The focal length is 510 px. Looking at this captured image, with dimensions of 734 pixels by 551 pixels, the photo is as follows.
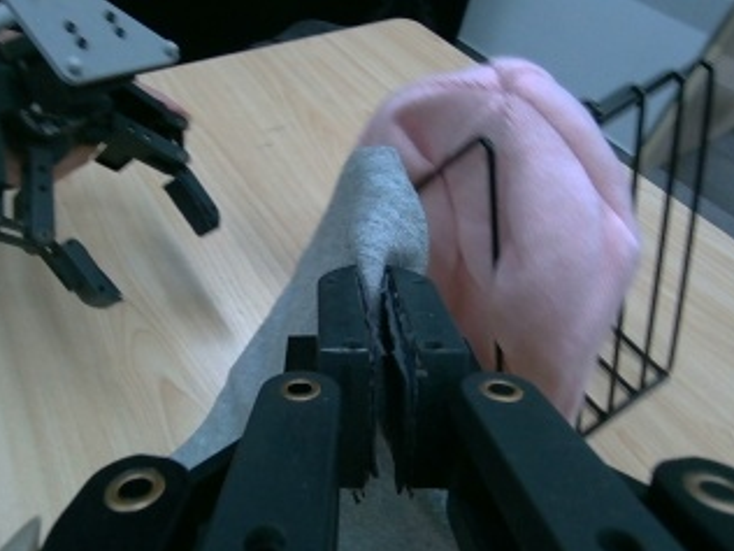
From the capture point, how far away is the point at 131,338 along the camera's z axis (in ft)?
1.041

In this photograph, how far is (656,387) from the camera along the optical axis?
349 mm

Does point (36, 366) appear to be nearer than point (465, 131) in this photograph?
No

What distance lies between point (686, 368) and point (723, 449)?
0.187 ft

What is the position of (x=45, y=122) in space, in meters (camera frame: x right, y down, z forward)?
(-0.158, -0.075, 0.235)

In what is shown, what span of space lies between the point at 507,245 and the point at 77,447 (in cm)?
25.1

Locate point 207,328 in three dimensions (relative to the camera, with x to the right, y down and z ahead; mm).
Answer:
(-107, 36, 331)

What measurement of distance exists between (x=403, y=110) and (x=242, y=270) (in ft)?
0.649

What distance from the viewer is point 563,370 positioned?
0.724ft

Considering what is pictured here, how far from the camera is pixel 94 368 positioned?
300 millimetres

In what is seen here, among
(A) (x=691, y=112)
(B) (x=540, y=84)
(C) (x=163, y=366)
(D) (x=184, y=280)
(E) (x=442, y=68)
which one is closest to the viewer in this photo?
(B) (x=540, y=84)

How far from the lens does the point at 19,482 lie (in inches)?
9.96

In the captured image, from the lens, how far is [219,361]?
317 millimetres

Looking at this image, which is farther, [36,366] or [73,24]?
[36,366]

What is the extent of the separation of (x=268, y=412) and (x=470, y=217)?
0.174 meters

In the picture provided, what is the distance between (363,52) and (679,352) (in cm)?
45.1

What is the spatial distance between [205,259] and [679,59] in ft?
4.458

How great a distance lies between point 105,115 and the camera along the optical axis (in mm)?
263

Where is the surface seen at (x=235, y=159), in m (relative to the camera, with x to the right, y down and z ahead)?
(-0.119, -0.105, 0.447)

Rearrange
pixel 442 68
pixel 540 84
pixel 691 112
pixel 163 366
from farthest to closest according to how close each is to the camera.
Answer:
pixel 691 112
pixel 442 68
pixel 163 366
pixel 540 84

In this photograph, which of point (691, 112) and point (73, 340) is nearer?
point (73, 340)

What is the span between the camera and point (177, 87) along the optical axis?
51.0 cm

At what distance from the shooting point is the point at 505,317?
0.727ft
